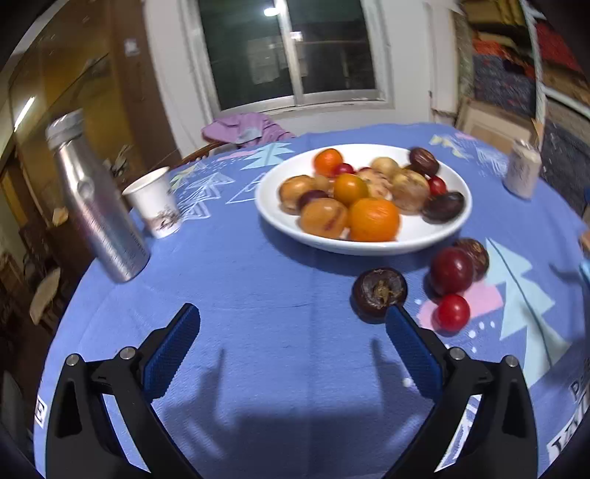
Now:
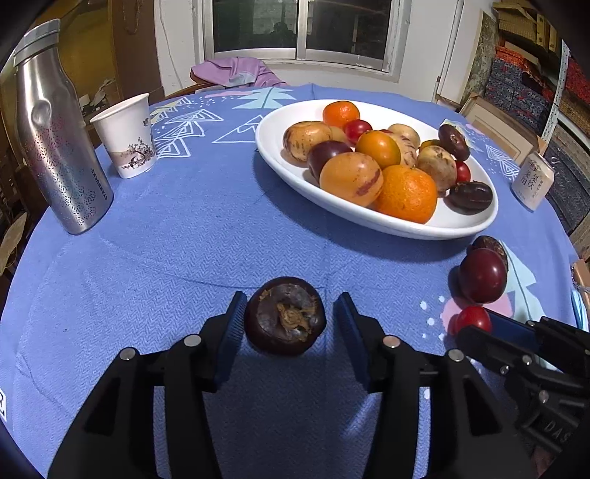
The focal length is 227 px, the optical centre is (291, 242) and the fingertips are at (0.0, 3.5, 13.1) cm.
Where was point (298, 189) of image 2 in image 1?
[286, 234]
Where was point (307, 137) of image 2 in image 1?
[295, 190]
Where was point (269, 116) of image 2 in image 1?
[266, 176]
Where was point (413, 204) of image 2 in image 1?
[374, 228]
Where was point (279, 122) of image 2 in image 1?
[275, 179]
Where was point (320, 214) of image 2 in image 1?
[310, 250]
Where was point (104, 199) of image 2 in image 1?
[143, 255]
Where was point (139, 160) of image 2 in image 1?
[168, 223]
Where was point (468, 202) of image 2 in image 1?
[441, 213]
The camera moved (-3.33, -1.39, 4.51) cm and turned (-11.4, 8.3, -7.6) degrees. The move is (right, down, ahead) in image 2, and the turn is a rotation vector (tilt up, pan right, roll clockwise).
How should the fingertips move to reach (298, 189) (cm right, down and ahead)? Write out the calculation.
In image 1: (286, 234)
Lens distortion: small
Without the rotation = (286, 234) rotated by (11.4, -8.3, 7.6) degrees = (256, 185)
Shift in x = 256 − 298 = -42 px
Pixels from centre = 256 − 291 = -35 px
Depth = (focal length × move right − pixels from centre × move ahead) / shift = (227 × (-3.33) − (-35) × 4.51) / (-42) = (-755.91 − (-157.85)) / (-42) = -598.06 / (-42) = 14.2 cm
Right of the camera = (x − centre x) × depth / focal length = (298 − 291) × 14.2 / 227 = 0.4 cm
Down from the camera = (y − centre y) × depth / focal length = (189 − 242) × 14.2 / 227 = -3.3 cm
Offset = (right, down, depth) − fingertips = (0.4, -3.3, 14.2) − (0.0, 3.5, 13.1) = (0.4, -6.8, 1.1) cm
If I closed now, would that point be between the fingertips? no
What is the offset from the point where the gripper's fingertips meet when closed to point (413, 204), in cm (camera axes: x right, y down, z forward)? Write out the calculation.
In image 1: (374, 228)
Lens distortion: too large to triangulate
Depth by eye ≈ 12.6 cm
Right of the camera ≈ 7.6 cm
Down from the camera ≈ -2.4 cm
Offset = (right, down, depth) − fingertips = (7.6, -2.4, 12.6) − (0.0, 3.5, 13.1) = (7.6, -5.9, -0.5) cm
If I closed now, would that point be between the fingertips? no
